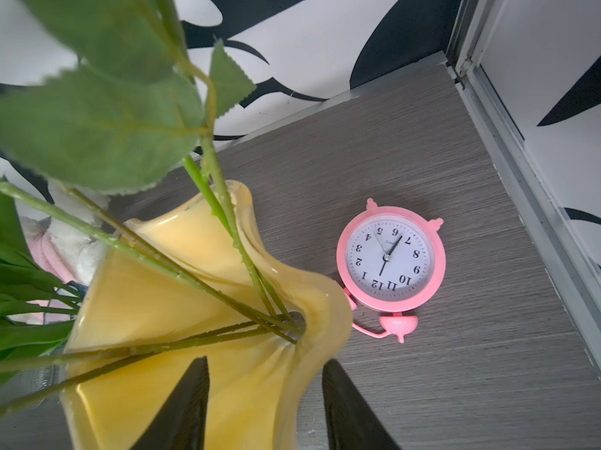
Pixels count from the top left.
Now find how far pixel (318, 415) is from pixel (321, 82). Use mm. 416 millimeters
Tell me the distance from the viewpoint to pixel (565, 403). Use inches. 9.7 inches
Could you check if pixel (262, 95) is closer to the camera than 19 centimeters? no
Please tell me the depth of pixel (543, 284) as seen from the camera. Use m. 0.273 meters
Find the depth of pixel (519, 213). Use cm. 30.4 centimeters
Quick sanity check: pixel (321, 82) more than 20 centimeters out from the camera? yes
